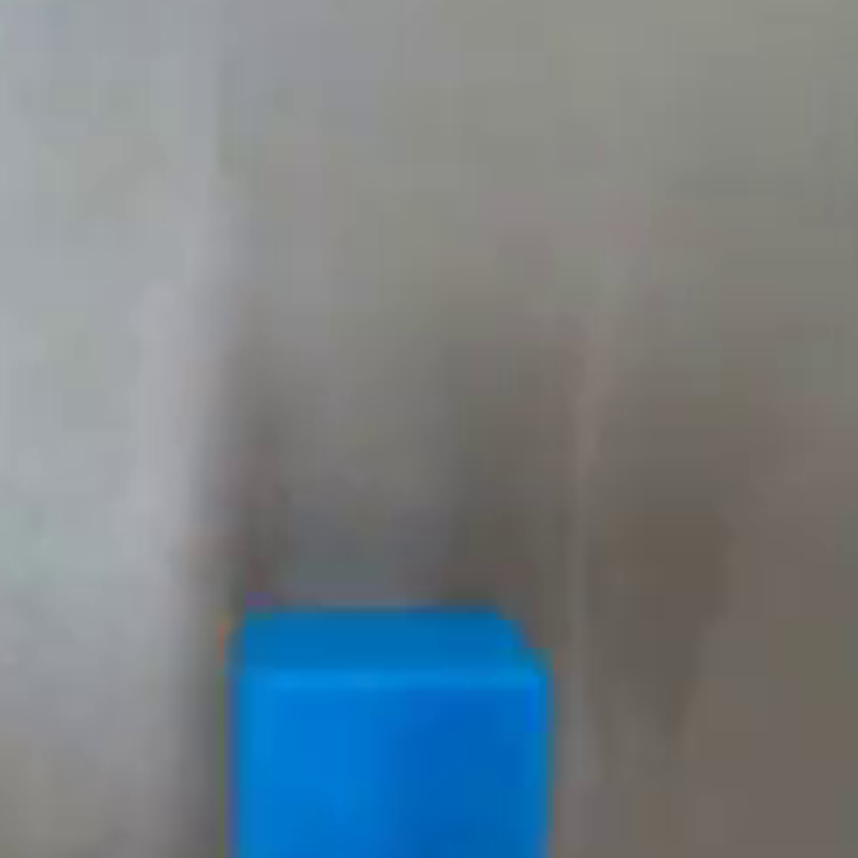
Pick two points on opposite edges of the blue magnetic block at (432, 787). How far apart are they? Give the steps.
Real size ≈ 3.5 cm
Endpoints: (236, 787), (548, 787)
Size in the image = 548 - 236 = 312 px
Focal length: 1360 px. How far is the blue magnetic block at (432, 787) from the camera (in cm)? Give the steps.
Distance from the camera = focal length * real size / size in the image = 1360 * 3.5 / 312 = 15.3 cm
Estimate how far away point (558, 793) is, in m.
0.191
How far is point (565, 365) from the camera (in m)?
0.180
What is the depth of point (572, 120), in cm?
17.5
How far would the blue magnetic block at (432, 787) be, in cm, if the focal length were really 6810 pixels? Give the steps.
Distance from the camera = focal length * real size / size in the image = 6810 * 3.5 / 312 = 76.4 cm
